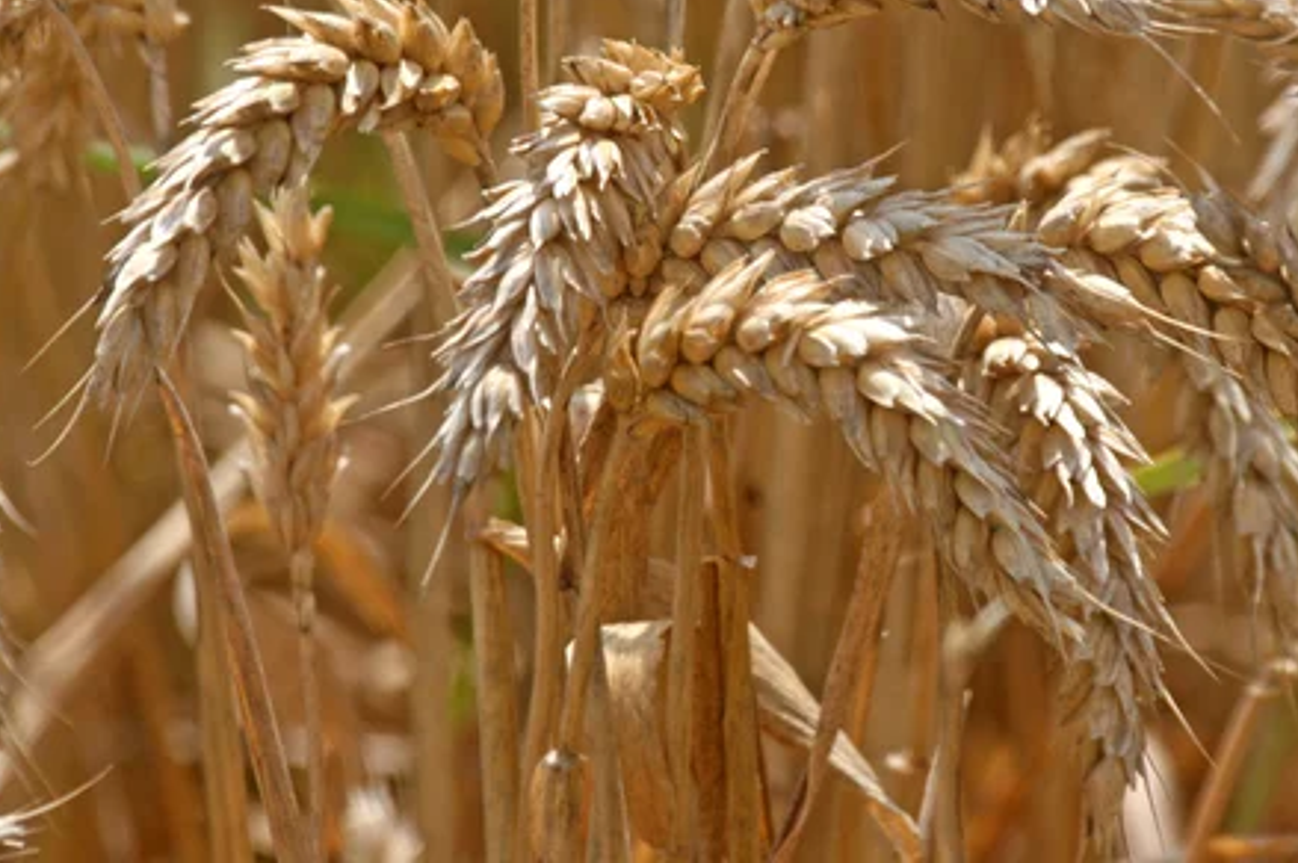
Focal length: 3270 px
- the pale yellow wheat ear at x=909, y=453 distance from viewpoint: 19in
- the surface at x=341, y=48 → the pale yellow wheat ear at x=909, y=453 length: 4in
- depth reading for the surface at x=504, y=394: 19in
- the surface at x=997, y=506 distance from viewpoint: 19in
